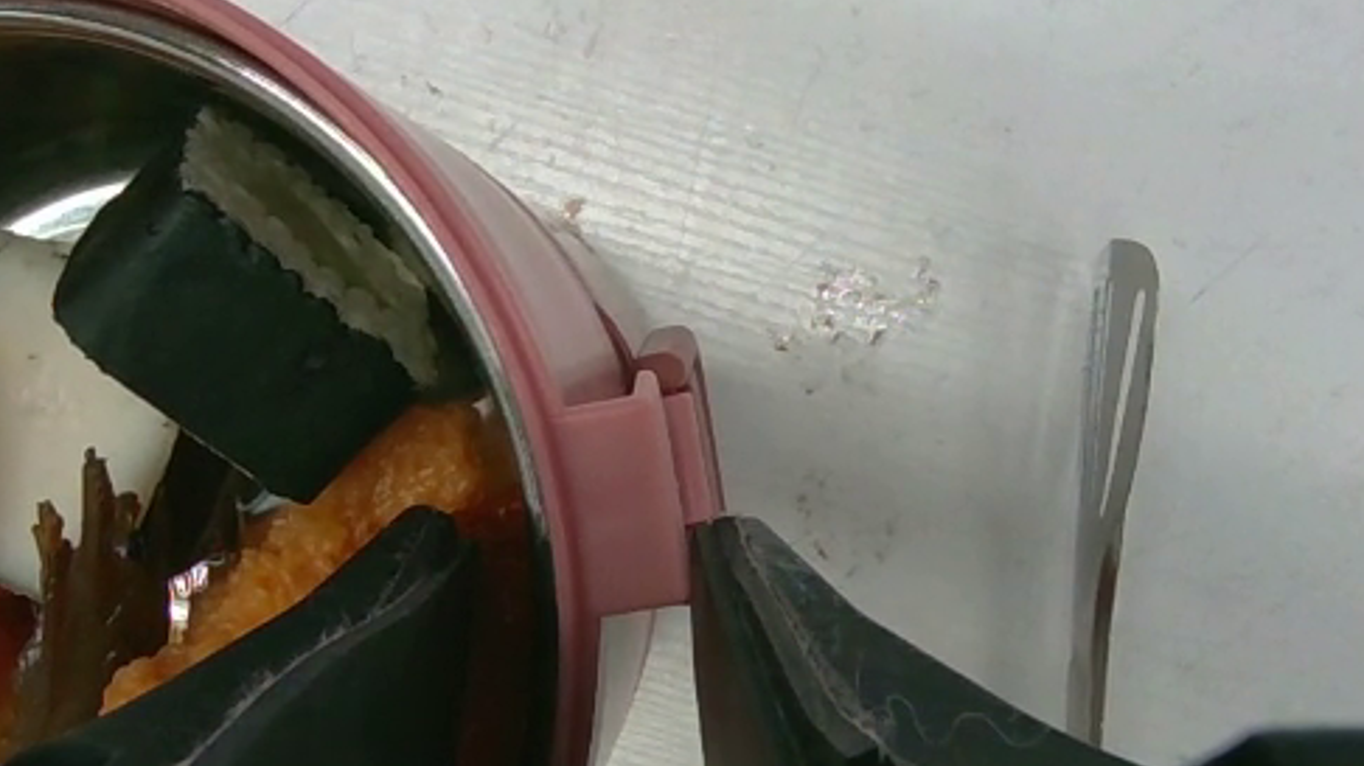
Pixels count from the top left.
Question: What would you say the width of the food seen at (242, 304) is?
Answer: 3.8cm.

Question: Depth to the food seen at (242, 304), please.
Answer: 13.3cm.

